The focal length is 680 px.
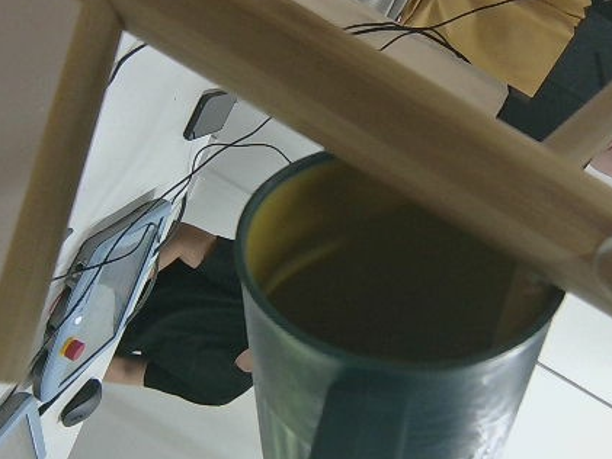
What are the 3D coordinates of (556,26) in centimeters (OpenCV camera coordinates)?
(52.6, -42.7, 138.9)

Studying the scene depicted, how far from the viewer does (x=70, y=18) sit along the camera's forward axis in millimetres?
377

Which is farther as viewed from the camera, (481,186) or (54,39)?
(54,39)

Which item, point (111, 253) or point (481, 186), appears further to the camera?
point (111, 253)

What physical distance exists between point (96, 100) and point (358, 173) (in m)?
0.07

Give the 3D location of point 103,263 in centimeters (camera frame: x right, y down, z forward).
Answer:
(-26.7, 4.5, 91.6)

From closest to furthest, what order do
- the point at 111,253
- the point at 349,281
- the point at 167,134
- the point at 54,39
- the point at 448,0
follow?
1. the point at 349,281
2. the point at 54,39
3. the point at 111,253
4. the point at 167,134
5. the point at 448,0

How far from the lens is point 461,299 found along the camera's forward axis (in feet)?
0.59

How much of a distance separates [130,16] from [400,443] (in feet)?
0.34

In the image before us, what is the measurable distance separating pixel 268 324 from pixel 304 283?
0.05 meters

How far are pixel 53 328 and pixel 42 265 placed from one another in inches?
34.76

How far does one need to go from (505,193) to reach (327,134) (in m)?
0.04

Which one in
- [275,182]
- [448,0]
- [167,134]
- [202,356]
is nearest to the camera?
[275,182]

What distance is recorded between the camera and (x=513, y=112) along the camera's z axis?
3.210 ft

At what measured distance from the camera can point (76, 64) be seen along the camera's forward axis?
5.54 inches

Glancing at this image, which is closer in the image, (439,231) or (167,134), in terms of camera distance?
(439,231)

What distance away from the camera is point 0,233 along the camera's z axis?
44.4cm

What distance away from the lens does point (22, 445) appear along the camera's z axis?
106.0 cm

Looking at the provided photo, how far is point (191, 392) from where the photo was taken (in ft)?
6.00

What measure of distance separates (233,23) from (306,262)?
7.4cm

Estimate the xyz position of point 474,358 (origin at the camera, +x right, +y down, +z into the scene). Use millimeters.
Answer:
(33, 25, 130)

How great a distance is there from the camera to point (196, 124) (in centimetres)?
105.2

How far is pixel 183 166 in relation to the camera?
3.786 feet
